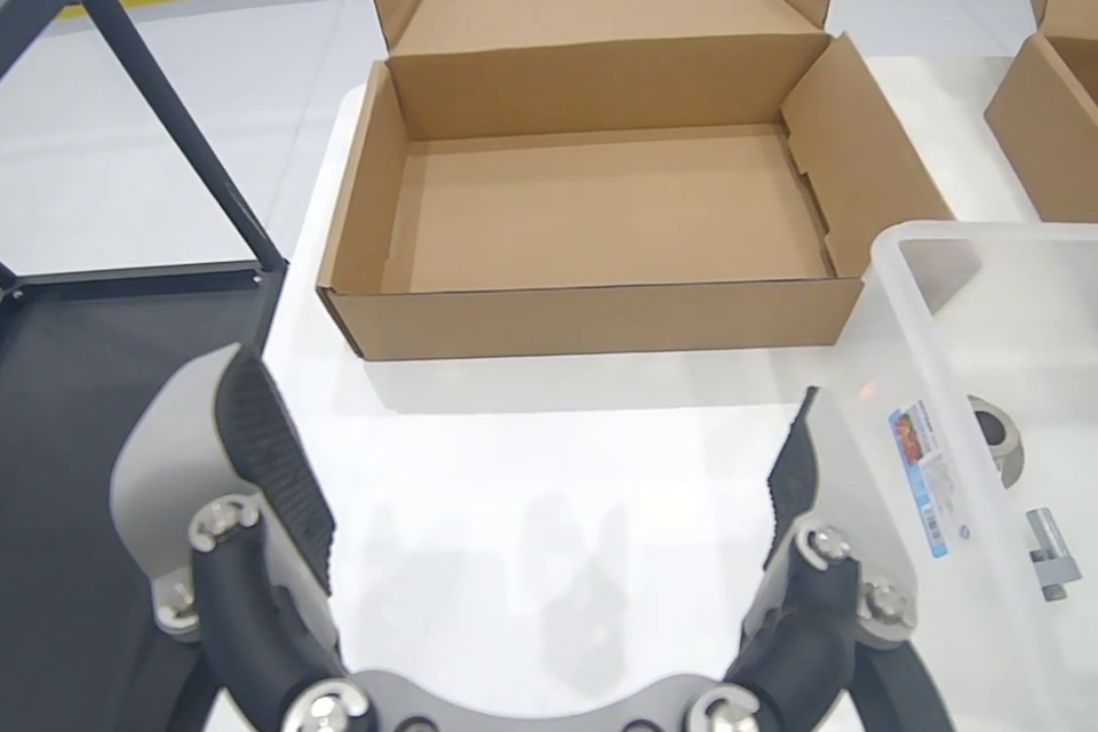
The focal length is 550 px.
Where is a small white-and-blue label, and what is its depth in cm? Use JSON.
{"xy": [930, 475], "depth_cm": 20.3}
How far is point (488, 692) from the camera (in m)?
0.23
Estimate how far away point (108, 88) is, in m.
1.48
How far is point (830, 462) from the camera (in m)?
0.10
